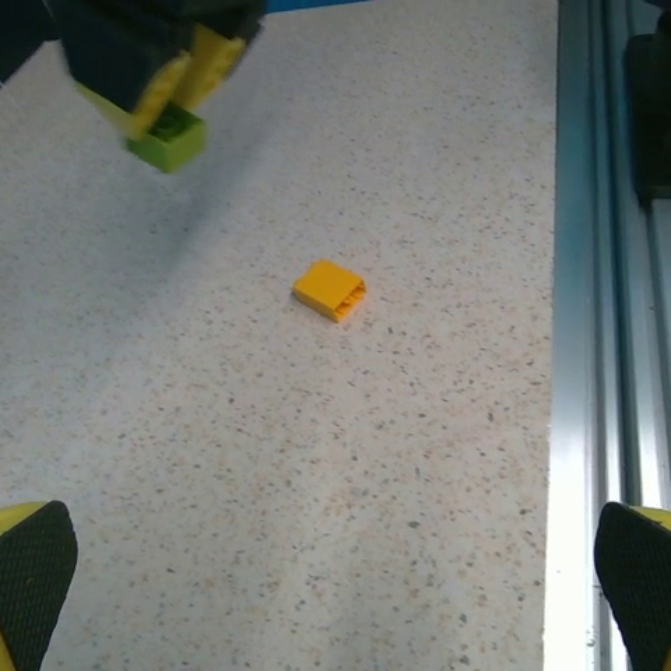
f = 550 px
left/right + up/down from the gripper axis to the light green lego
left: 0.083 m / up: 0.036 m
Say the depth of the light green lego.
0.280 m
